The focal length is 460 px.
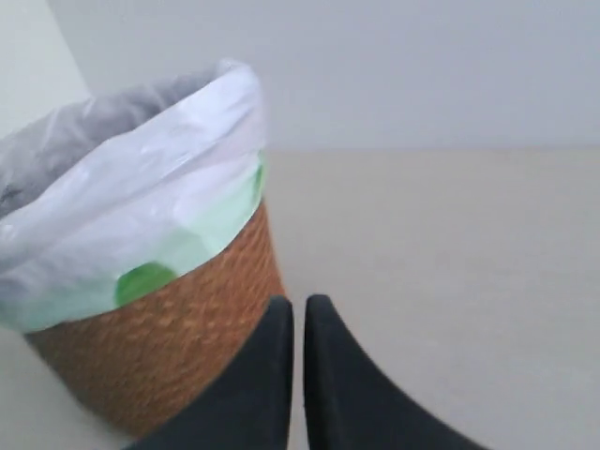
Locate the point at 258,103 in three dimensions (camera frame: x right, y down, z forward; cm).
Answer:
(-3.0, -7.6, 34.2)

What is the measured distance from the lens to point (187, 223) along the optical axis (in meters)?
0.266

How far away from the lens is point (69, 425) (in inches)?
17.35

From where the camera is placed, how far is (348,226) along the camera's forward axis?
0.603 m

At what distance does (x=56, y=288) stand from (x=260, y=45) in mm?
583

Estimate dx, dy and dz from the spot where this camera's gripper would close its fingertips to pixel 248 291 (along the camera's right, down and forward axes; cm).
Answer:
(-4.0, 3.8, 25.8)

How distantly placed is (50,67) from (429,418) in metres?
1.058

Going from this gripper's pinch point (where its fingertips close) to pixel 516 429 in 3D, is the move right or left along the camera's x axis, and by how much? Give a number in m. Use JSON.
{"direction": "right", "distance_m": 0.154}

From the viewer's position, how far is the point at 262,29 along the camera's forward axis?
736mm

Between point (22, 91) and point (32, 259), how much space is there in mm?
789

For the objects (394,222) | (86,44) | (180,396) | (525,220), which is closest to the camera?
(180,396)

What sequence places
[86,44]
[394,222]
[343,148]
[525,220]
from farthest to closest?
[86,44], [343,148], [394,222], [525,220]

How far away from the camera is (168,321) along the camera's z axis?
12.77 inches

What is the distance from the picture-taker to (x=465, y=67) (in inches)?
24.26

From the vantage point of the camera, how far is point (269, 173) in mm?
814

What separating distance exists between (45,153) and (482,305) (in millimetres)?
426

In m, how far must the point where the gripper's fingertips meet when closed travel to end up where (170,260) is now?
0.163

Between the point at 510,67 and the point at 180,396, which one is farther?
the point at 510,67

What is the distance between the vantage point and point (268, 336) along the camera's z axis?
9.3 centimetres

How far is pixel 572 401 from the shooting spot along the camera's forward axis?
1.095 feet

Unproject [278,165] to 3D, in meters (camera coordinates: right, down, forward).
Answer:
(-0.036, -0.073, 0.834)

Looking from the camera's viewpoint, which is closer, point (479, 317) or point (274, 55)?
point (479, 317)

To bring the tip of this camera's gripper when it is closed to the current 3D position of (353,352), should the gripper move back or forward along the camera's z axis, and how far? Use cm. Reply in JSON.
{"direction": "back", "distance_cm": 3.3}

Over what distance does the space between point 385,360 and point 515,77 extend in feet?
1.325

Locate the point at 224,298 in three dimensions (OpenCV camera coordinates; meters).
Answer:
(-0.057, 0.071, 0.353)

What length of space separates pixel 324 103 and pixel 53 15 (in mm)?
613

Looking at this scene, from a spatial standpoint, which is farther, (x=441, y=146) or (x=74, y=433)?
(x=441, y=146)
